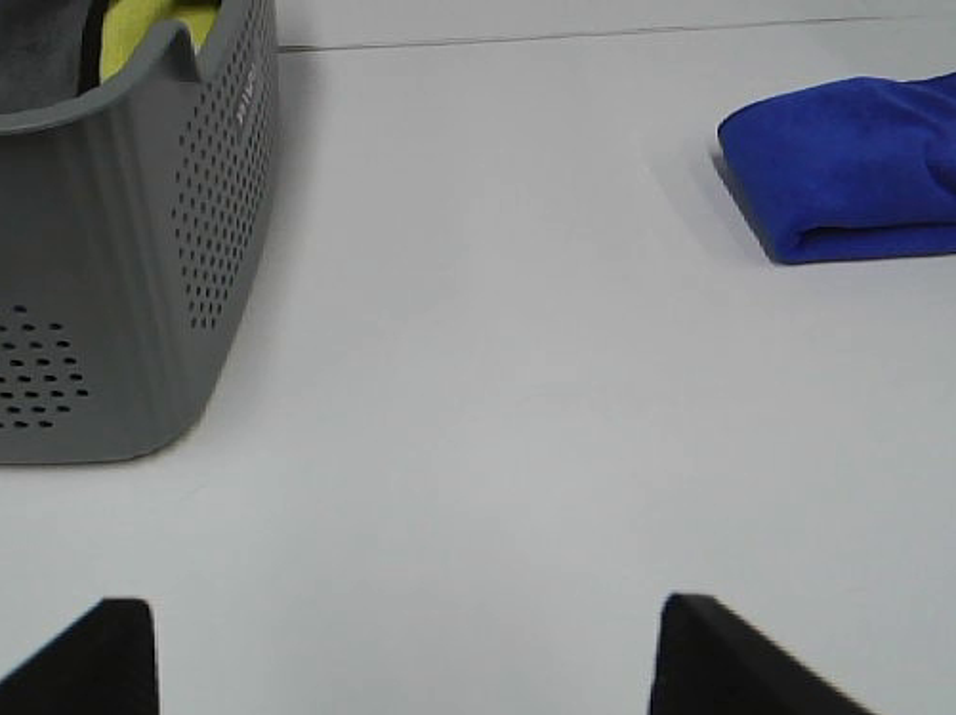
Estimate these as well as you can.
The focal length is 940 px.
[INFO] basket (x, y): <29, 267>
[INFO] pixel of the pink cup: no pink cup in this image
